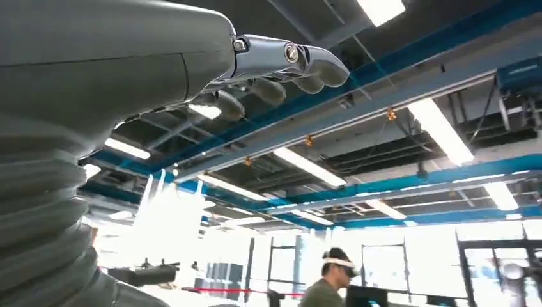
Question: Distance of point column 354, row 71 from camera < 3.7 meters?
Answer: yep

